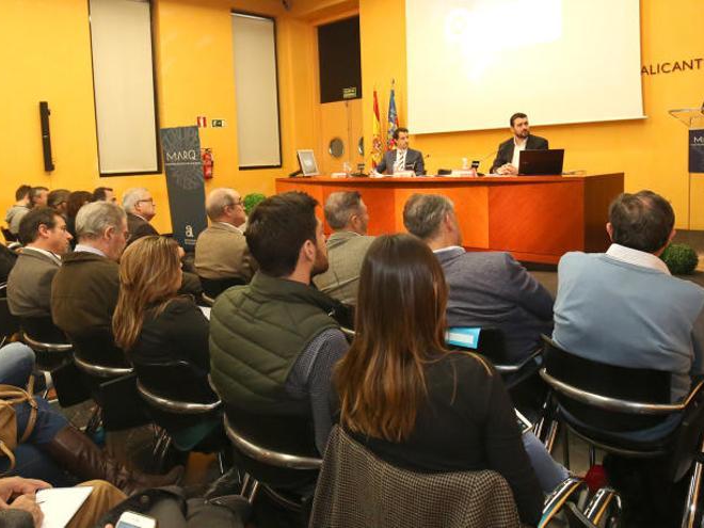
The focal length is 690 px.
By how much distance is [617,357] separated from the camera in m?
2.37

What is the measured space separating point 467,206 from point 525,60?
129 inches

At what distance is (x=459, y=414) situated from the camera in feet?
4.92

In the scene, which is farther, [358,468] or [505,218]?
[505,218]

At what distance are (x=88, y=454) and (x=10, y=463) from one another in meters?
0.33

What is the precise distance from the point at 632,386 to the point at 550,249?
3.54 metres

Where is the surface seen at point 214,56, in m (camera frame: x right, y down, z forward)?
(-2.25, -3.43, 11.38)

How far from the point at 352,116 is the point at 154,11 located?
362cm

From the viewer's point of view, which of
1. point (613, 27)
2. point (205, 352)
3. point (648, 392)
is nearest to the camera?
point (648, 392)

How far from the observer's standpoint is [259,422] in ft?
6.86

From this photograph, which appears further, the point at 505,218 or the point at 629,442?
the point at 505,218

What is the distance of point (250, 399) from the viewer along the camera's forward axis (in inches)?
81.9

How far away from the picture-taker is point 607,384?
7.50 feet

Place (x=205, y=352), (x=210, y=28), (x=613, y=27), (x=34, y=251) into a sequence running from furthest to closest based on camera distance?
(x=210, y=28) > (x=613, y=27) > (x=34, y=251) > (x=205, y=352)

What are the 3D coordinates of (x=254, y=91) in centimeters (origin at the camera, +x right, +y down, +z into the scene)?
(-171, -304, 1212)

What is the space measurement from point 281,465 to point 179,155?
6.52 metres

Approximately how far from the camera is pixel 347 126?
1225 centimetres

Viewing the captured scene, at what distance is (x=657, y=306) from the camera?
229cm

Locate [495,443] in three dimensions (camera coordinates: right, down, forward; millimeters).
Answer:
(318, 397, 1512)

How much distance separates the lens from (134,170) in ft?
35.2

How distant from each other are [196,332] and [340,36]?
10545 mm

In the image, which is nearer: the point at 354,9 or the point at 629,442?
the point at 629,442

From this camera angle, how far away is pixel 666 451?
233 centimetres
